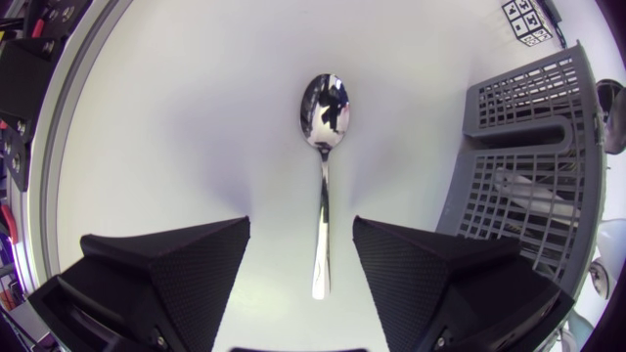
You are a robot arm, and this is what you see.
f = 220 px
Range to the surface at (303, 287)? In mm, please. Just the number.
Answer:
129
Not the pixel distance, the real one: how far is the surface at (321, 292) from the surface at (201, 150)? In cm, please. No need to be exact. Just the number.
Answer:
12
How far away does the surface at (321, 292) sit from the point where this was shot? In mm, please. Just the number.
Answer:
130
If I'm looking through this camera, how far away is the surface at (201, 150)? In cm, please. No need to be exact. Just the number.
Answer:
12
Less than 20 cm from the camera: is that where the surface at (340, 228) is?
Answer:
Yes.
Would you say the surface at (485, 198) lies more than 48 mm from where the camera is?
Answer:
Yes.
